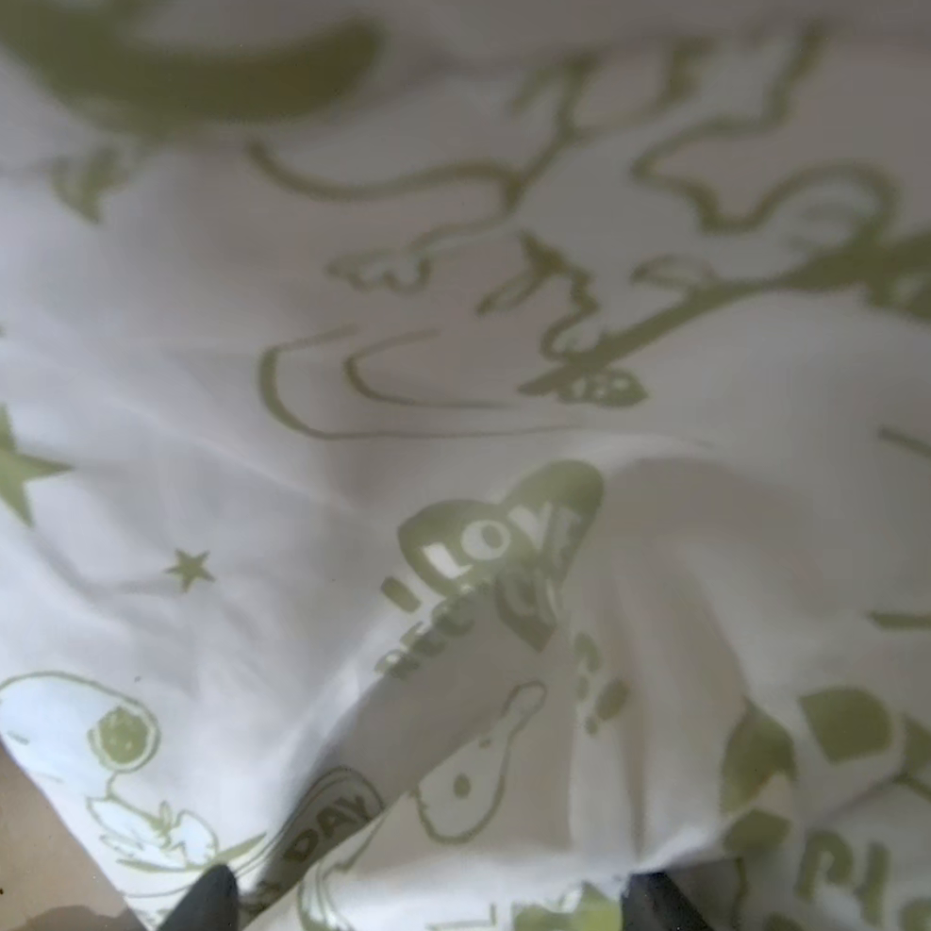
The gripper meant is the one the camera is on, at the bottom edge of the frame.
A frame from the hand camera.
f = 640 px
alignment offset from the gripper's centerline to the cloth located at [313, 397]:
left by 0.01m, up by 0.07m
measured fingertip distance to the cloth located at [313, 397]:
0.07m
